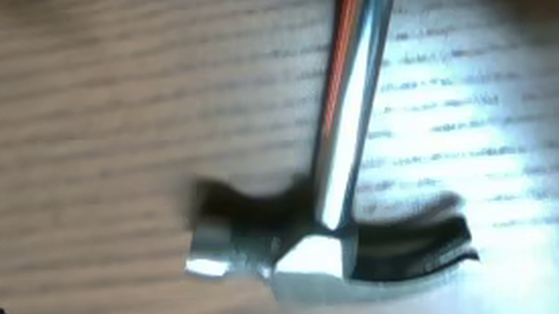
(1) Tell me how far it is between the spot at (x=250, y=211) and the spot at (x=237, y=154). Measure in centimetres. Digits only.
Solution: 1.6
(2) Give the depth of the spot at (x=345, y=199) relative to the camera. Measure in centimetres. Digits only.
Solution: 15.0
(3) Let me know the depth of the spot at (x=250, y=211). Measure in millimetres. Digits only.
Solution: 164
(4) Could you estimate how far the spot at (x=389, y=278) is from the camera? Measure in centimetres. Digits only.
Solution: 15.7
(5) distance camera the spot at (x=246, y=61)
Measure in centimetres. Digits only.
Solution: 14.5
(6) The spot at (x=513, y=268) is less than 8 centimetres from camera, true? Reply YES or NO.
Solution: NO
